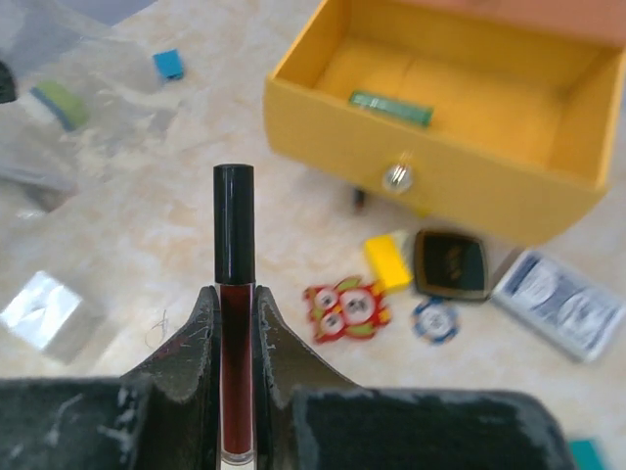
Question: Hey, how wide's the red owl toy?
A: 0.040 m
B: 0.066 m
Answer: B

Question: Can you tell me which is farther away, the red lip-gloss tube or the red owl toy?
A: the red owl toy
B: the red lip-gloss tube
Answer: A

